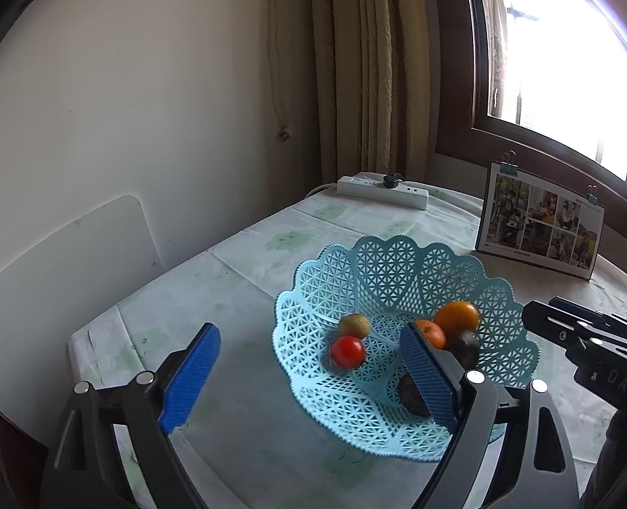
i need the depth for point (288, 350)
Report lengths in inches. Somewhere near 6.5 in.
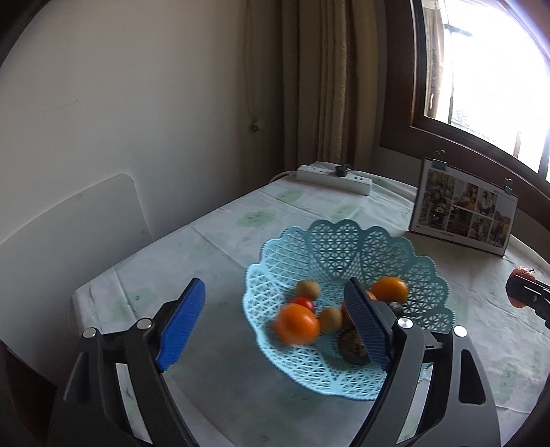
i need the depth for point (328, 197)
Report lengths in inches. Somewhere near 17.5 in.
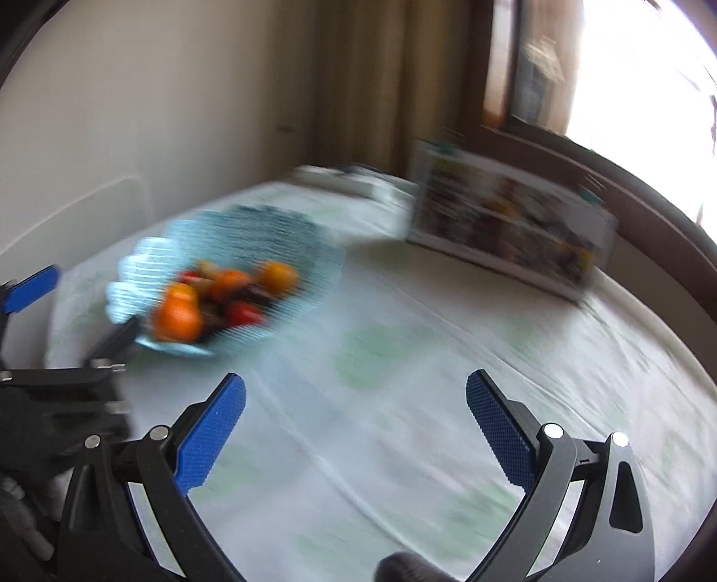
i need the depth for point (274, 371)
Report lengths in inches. Somewhere near 8.1 in.
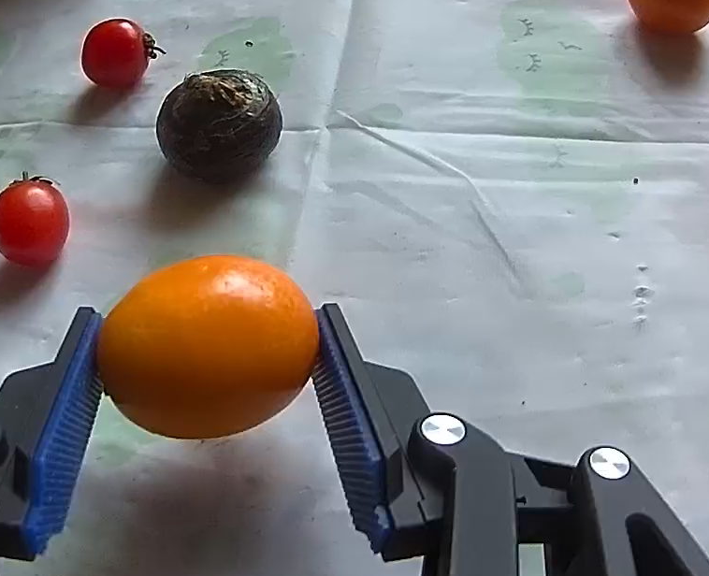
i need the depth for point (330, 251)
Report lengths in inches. Somewhere near 6.3 in.
